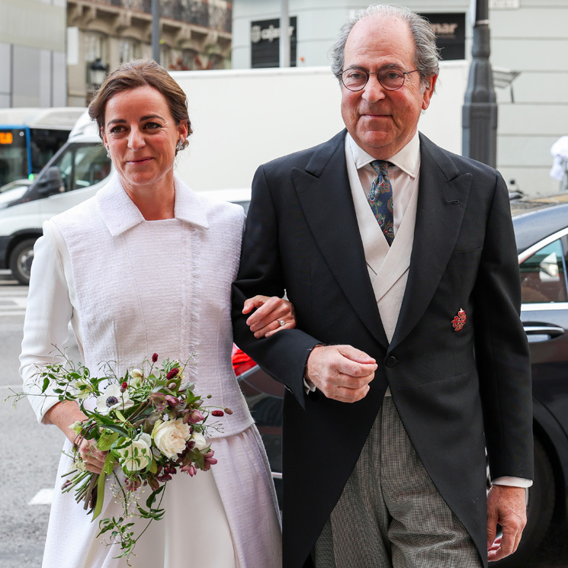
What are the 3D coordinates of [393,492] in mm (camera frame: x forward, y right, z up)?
(2061, 265, -505)

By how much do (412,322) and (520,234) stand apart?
206 cm

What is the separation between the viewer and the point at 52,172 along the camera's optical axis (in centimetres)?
1371

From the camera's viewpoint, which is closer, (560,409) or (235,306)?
(235,306)

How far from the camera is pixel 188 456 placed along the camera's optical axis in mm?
1945

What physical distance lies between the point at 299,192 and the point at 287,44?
1494 centimetres

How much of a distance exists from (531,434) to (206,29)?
132ft

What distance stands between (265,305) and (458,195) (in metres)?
0.57

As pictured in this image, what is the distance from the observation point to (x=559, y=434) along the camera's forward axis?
3.69m

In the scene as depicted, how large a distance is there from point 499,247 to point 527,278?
184 centimetres

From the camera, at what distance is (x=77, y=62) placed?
32.4 m

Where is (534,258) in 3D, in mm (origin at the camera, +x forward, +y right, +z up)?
(3889, 1149, 119)

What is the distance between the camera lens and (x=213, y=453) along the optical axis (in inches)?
80.4

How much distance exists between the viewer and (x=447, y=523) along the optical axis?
81.5 inches

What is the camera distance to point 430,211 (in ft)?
6.98

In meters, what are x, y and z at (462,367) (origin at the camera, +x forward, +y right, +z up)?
(2.16, 0.45, -0.21)

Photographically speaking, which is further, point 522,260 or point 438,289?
point 522,260

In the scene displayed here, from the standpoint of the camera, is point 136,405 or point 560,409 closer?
point 136,405

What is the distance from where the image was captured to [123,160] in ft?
7.23

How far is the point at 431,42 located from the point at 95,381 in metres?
1.20

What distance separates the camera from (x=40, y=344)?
2.21 metres
